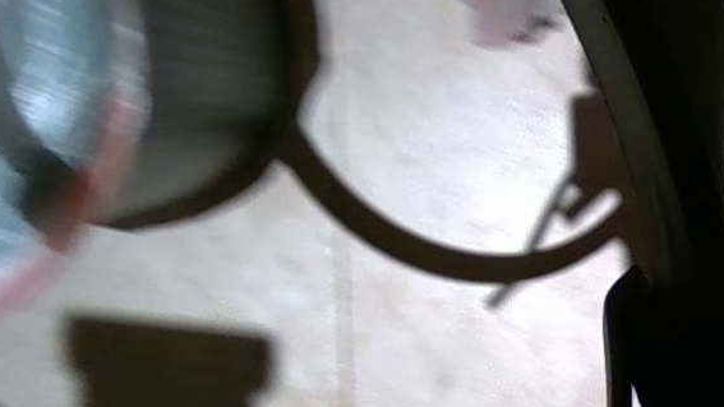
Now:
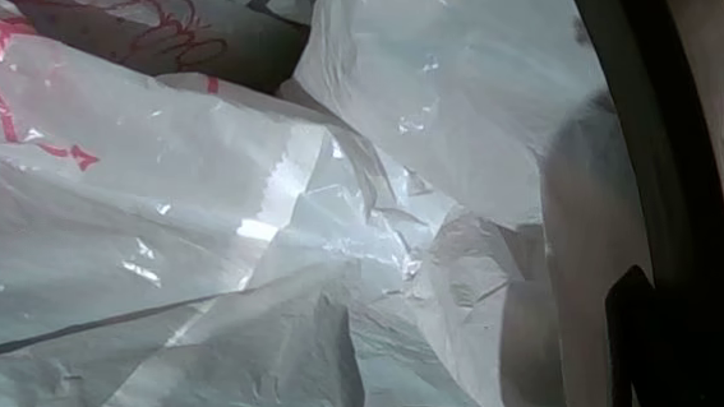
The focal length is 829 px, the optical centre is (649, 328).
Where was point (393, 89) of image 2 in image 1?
out of view
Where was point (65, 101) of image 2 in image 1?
out of view
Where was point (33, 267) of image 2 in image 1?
out of view
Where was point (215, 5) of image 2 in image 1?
out of view
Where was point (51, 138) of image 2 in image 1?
out of view
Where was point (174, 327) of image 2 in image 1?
out of view
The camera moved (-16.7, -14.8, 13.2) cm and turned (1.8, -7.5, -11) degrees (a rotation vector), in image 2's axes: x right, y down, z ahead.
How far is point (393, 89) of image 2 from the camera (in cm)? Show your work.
Same point in image 1: out of view, so can't triangulate
Depth by eye ≈ 18.6 cm
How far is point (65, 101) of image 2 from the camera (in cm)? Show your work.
Same point in image 1: out of view, so can't triangulate
Depth by eye ≈ 19.5 cm
